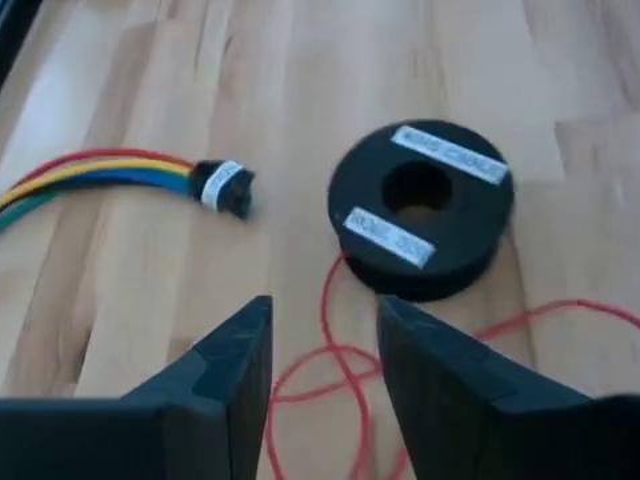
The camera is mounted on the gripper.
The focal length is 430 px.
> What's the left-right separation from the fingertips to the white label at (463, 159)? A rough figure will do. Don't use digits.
five centimetres to the right
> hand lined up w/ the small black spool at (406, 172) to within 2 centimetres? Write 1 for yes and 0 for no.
0
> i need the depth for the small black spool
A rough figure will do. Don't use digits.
seventeen centimetres
